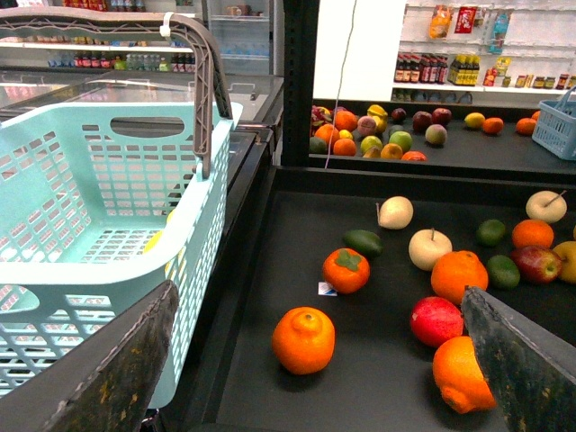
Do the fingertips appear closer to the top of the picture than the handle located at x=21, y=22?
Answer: no
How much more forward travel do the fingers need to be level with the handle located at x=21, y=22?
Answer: approx. 10.0 inches
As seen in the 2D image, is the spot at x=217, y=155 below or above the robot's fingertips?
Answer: above
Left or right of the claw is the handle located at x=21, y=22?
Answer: left
